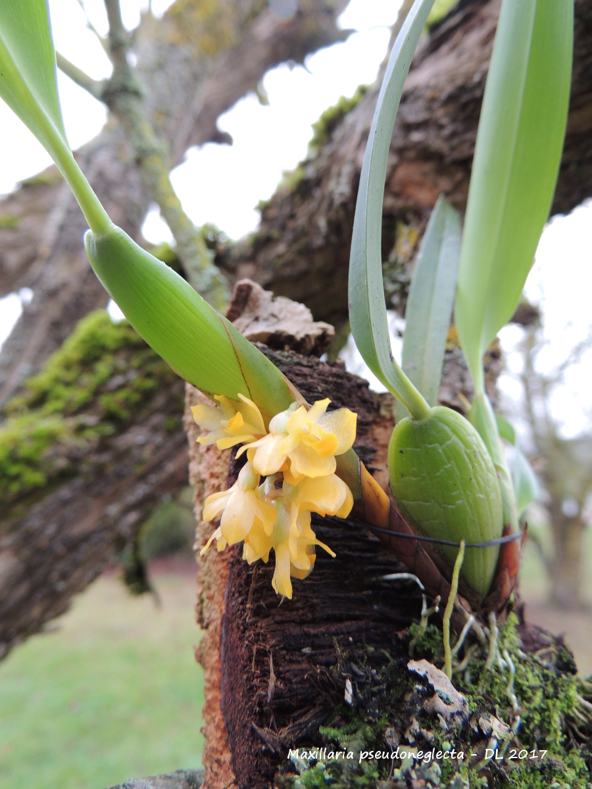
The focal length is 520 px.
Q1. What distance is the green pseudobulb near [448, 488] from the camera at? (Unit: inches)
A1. The scene depth at the green pseudobulb near [448, 488] is 3 in.

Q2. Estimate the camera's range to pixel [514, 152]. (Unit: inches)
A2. The photo places pixel [514, 152] at a depth of 4 in.

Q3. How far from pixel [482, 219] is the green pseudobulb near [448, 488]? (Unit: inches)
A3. distance from the green pseudobulb near [448, 488] to pixel [482, 219] is roughly 2 in

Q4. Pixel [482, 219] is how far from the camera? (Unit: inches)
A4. Seen from the camera, pixel [482, 219] lies at a depth of 4 in.

